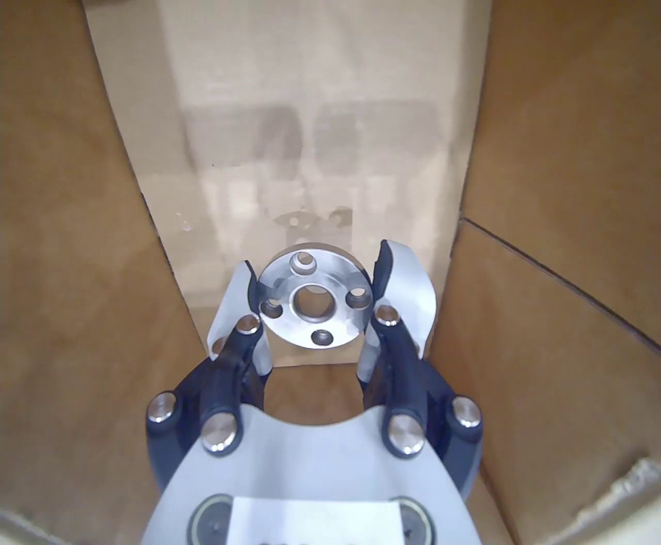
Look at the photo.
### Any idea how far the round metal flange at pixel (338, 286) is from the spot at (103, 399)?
12.8 centimetres

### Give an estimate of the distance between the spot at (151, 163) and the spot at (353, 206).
13.1 centimetres

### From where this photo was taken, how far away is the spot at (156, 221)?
17.0 centimetres

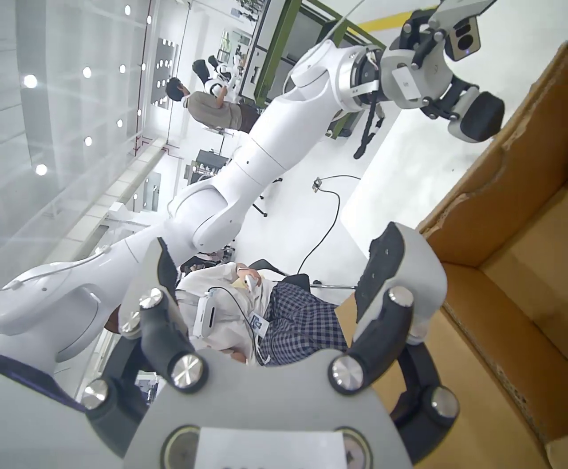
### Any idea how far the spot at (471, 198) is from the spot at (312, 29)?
162.4 centimetres

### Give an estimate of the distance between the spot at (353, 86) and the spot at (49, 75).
477.3 centimetres

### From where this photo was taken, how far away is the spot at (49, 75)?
281.2 centimetres

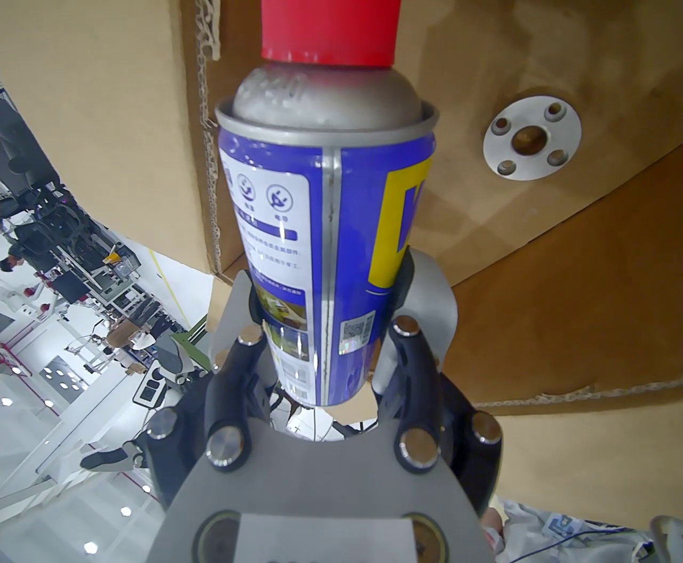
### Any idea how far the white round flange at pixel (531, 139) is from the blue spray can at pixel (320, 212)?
18.6 centimetres

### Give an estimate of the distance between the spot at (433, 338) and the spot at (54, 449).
631.0 centimetres

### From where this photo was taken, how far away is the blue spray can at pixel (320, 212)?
6.7 centimetres

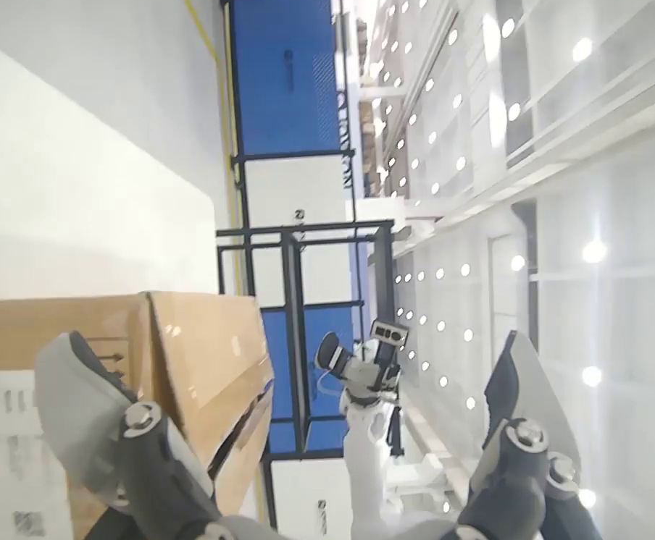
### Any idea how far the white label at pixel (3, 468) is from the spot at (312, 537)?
392.8 centimetres

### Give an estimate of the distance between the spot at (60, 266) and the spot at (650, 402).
538.6 centimetres

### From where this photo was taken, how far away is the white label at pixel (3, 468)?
18.7 centimetres

